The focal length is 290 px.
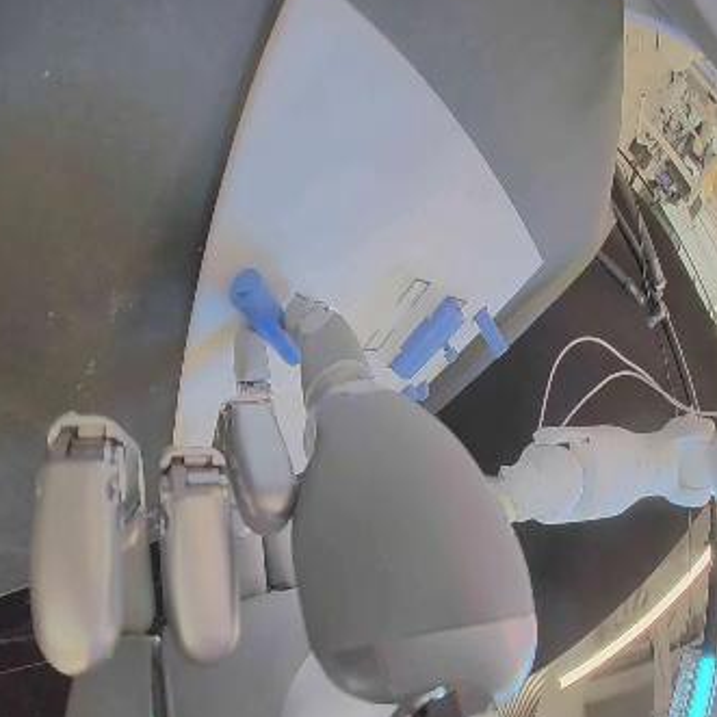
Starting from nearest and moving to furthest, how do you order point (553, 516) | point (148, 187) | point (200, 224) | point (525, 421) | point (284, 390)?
1. point (148, 187)
2. point (200, 224)
3. point (284, 390)
4. point (553, 516)
5. point (525, 421)

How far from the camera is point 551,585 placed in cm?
76.2

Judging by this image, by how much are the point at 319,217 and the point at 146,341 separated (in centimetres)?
8.6

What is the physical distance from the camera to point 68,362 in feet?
0.266

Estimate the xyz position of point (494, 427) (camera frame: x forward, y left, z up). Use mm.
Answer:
(794, -396, -148)

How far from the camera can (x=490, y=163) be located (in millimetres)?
153

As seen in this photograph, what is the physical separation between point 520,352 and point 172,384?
0.813 metres

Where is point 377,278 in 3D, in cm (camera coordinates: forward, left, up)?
(17.2, -1.2, 3.8)

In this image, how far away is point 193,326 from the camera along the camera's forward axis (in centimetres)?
11.5

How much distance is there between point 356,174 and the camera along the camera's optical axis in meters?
0.112

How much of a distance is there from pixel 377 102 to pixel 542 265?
0.372 m

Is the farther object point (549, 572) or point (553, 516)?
point (549, 572)

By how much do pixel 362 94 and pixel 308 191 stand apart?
0.035 meters

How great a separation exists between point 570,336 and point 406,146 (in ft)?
2.509

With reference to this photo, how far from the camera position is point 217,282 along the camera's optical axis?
10.8 cm

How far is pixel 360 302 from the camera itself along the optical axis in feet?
0.591

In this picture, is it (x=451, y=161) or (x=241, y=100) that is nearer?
(x=241, y=100)

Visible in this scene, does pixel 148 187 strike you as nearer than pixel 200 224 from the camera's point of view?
Yes

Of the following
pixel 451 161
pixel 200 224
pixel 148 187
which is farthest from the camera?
pixel 451 161

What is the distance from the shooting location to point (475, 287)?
0.875 ft

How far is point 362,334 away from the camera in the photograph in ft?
0.639

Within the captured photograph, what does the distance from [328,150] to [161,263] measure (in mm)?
68

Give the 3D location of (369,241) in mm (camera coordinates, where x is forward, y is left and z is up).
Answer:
(145, -6, 47)
